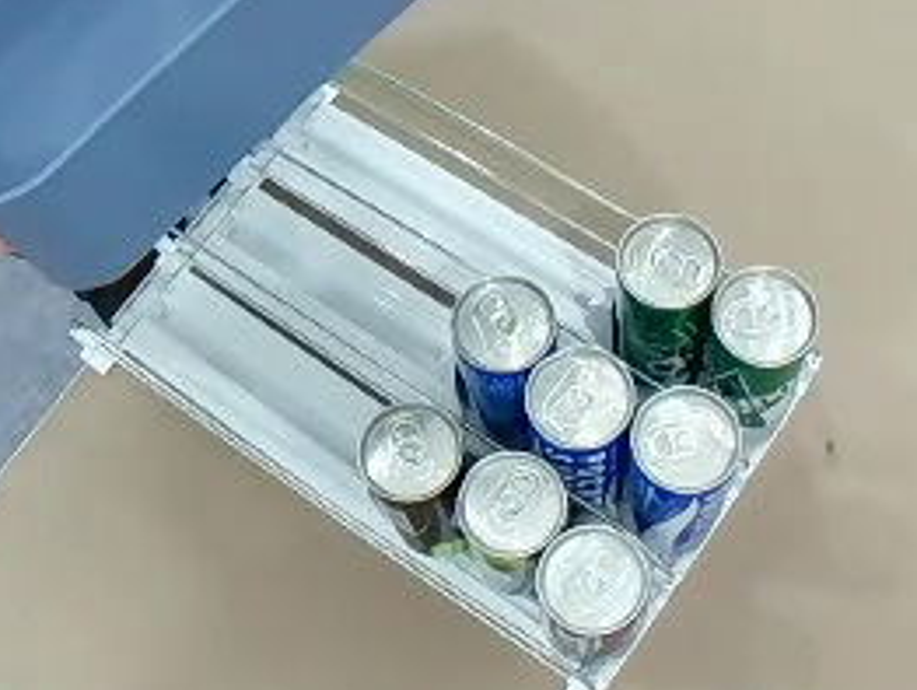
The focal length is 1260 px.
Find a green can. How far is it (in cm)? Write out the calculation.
Pixel: (768, 309)
Edge pixels: (713, 320), (804, 366)
Size in the image = sqrt((804 - 713)**2 + (366 - 320)**2) = 102 px
True size ~ 4.9 cm
Distance = focal length * true size / size in the image = 1260 * 4.9 / 102 = 60.5 cm
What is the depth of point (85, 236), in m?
0.503
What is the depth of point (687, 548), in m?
0.670
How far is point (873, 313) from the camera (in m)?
0.721
